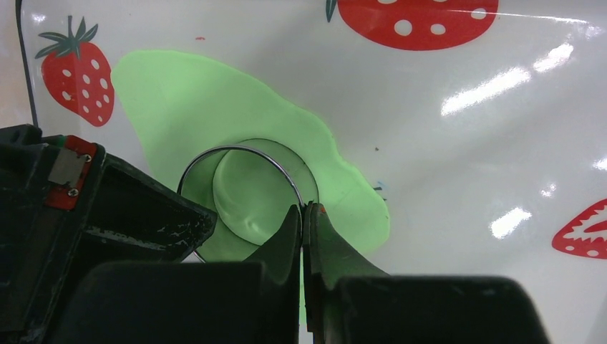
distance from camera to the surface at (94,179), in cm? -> 9.2 centimetres
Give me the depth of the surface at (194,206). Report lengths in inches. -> 5.8 inches
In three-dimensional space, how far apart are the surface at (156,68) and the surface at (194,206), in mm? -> 88 millimetres
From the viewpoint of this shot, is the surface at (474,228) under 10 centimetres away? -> no
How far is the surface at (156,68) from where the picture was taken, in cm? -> 17.7 centimetres
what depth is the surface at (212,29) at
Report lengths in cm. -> 16.3 centimetres
